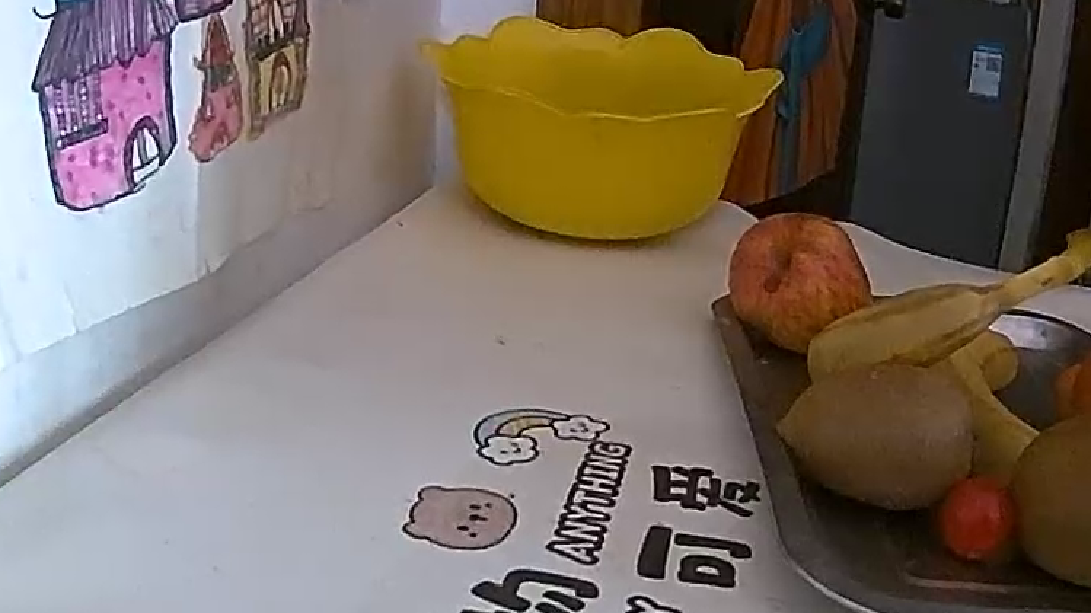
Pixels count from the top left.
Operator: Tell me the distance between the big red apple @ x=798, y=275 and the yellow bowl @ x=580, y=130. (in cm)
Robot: 17.0 cm
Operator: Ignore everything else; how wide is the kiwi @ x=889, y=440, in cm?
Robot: 4.6 cm
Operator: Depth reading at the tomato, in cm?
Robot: 31.4 cm
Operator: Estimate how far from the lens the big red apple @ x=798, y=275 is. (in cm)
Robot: 46.0 cm
